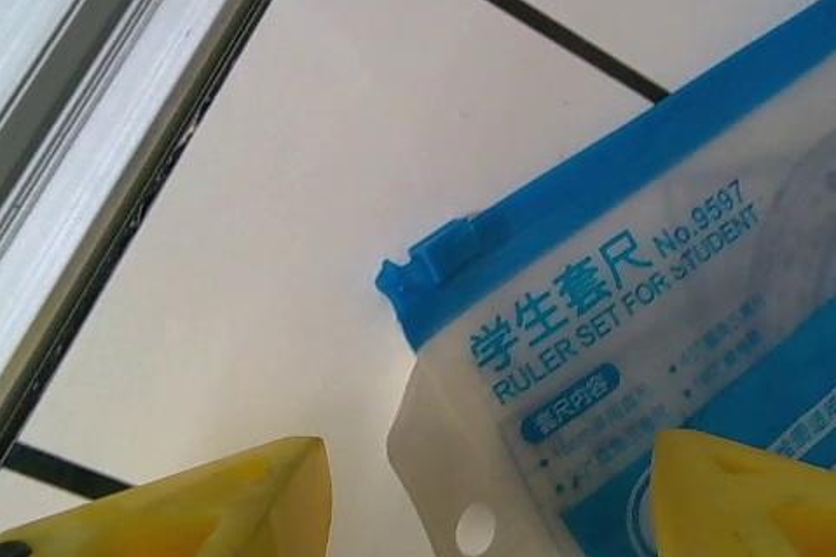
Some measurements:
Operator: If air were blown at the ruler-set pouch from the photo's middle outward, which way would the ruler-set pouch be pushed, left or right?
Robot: Right.
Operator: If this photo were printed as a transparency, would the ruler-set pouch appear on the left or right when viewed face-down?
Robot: Left.
